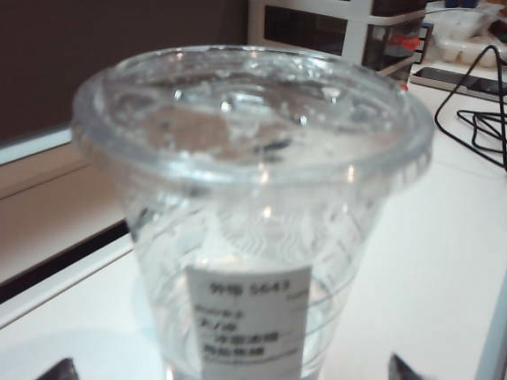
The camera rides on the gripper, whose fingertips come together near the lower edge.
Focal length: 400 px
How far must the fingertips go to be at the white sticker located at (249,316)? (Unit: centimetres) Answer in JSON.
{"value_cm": 1.5}
